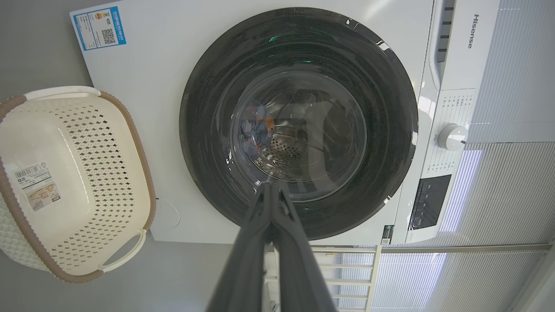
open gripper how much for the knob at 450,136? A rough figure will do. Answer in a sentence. The width across the knob at 450,136 works out to 5 centimeters.
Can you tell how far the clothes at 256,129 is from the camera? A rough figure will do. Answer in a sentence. The range from the camera to the clothes at 256,129 is 53 centimeters.
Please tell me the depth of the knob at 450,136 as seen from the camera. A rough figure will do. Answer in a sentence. The camera's distance to the knob at 450,136 comes out to 39 centimeters.
